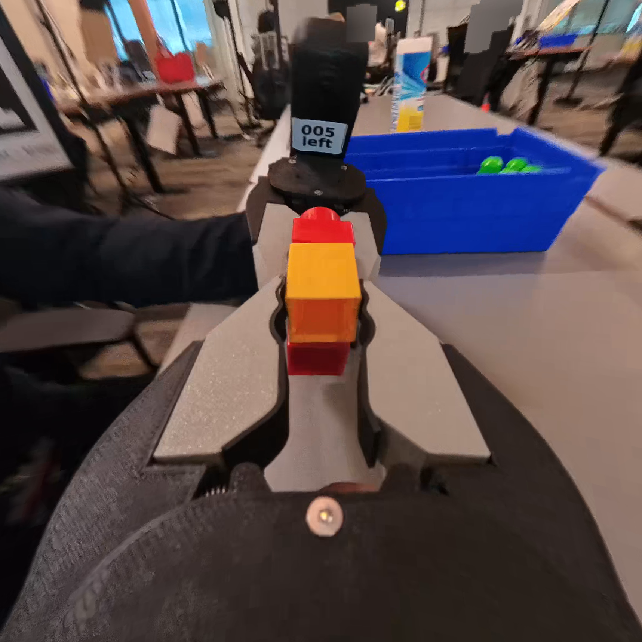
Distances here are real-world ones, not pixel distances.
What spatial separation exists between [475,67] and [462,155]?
215.5 cm

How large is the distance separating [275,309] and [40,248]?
382 millimetres

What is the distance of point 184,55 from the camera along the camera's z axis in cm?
326.8

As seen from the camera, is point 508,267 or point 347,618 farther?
point 508,267

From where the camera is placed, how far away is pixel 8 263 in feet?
1.072

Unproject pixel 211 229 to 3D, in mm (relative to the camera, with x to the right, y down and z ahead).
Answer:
(-119, -102, 326)

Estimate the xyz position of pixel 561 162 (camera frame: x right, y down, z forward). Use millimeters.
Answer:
(298, -198, 362)

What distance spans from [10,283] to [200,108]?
5.552m

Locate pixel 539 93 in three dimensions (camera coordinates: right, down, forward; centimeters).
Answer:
(250.7, -261.7, 332.1)

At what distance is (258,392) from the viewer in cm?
7.8

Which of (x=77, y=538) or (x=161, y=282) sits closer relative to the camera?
(x=77, y=538)

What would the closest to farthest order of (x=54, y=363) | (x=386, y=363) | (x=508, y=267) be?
1. (x=386, y=363)
2. (x=508, y=267)
3. (x=54, y=363)

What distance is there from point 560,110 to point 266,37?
14.013ft

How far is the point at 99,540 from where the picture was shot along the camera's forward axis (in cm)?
5.2

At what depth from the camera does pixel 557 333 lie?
0.282m

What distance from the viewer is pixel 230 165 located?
133.93 inches

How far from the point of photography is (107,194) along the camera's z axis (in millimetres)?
2790

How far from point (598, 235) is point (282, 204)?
449 mm

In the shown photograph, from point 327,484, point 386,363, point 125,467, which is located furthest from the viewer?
point 327,484

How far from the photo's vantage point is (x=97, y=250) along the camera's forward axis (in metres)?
0.354

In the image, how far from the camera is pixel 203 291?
0.344m

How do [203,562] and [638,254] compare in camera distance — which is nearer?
[203,562]

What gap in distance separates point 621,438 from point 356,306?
9.04 inches
